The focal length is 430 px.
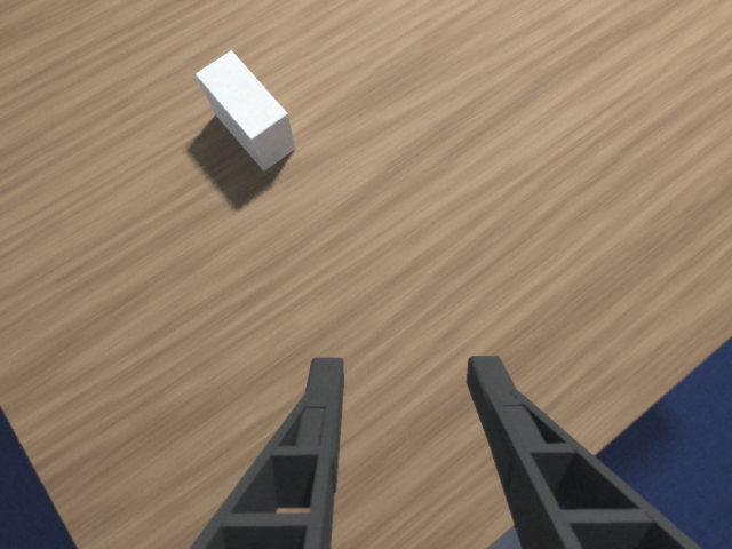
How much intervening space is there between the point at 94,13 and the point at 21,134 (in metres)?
0.136

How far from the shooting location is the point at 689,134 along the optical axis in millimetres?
413

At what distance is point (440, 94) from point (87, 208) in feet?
1.087

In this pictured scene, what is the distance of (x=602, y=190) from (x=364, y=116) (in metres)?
0.228

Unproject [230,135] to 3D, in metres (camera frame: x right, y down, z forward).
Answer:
(-0.122, -0.125, 0.391)

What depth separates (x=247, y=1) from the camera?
42.2 cm

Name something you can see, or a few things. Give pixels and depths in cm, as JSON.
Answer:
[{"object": "block", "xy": [247, 110], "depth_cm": 33.6}]

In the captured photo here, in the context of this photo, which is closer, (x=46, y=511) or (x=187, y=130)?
(x=187, y=130)

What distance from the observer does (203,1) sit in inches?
16.52

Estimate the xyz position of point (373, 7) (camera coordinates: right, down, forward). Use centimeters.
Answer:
(0.7, -26.3, 42.7)

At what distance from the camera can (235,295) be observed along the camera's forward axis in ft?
1.180

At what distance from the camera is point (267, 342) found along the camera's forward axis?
1.157 feet

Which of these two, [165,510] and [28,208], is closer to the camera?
[165,510]

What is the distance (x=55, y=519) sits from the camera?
41.16 inches

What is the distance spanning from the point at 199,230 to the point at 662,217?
412 mm

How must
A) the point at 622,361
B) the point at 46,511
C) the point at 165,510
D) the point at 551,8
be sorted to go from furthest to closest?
the point at 46,511
the point at 551,8
the point at 622,361
the point at 165,510

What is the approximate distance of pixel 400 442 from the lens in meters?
0.341

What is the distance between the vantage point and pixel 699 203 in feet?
1.305
